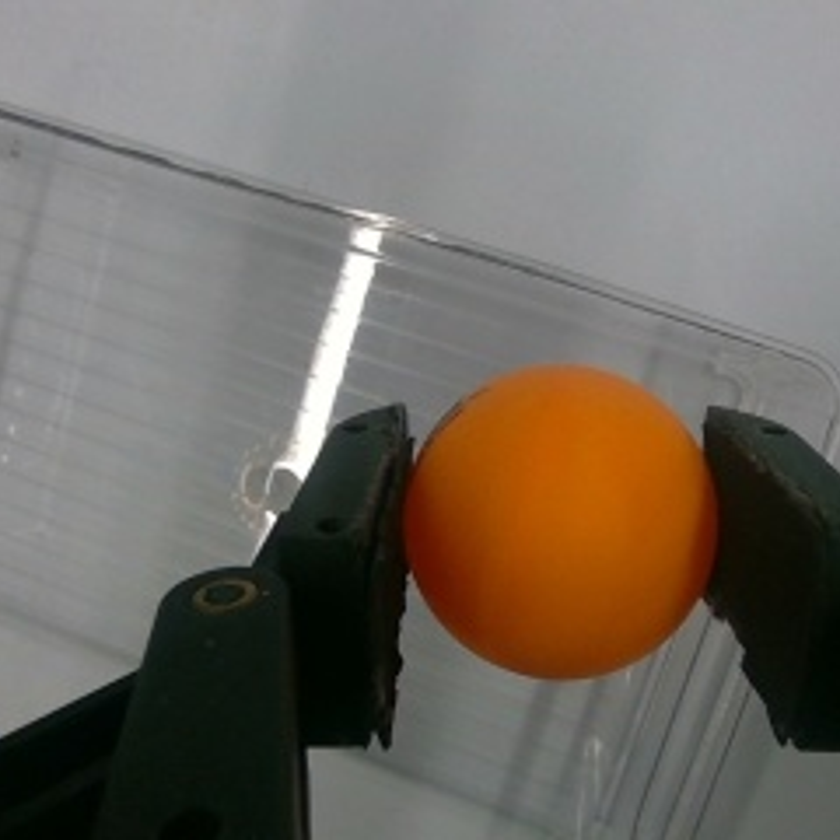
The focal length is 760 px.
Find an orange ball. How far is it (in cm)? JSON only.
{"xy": [558, 509], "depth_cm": 7.6}
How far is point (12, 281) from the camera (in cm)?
24.7
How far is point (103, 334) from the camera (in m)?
0.243
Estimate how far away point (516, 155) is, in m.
0.217
